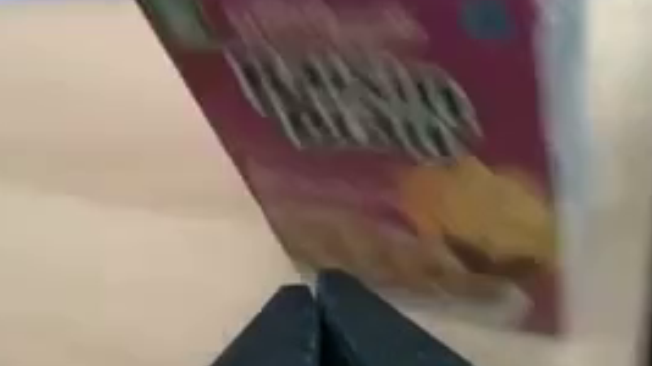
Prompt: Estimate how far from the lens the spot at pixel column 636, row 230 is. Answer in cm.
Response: Looks like 21.7 cm.

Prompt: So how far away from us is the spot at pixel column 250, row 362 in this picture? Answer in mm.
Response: I'd estimate 76 mm.

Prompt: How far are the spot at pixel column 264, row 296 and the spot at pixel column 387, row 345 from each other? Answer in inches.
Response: Close to 6.2 in.

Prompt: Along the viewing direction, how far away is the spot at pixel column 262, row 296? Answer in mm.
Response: Somewhere near 236 mm.

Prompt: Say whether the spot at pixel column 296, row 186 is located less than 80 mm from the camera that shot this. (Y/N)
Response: N

